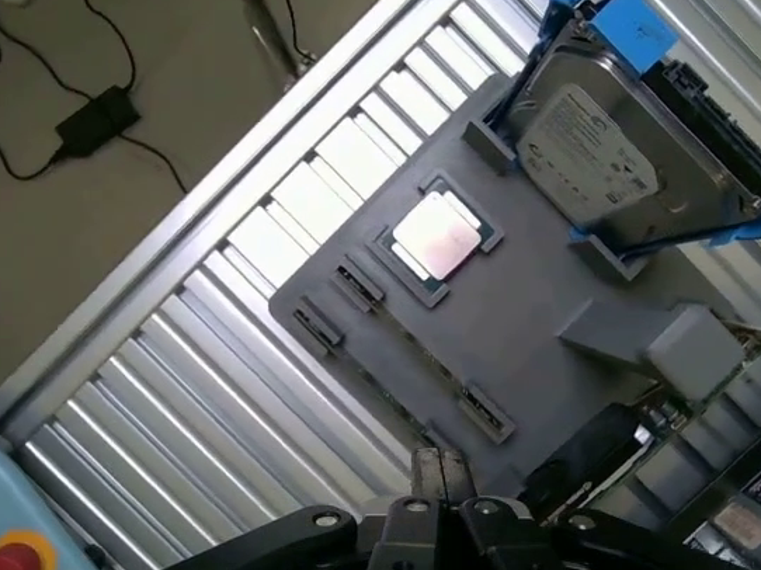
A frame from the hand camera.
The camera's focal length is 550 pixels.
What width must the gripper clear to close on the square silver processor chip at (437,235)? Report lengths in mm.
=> 50mm.
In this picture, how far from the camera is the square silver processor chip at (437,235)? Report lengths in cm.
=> 32.9cm.
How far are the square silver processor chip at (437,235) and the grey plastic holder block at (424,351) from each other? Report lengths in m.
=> 0.072m.
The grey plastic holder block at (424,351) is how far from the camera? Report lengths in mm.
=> 343mm.
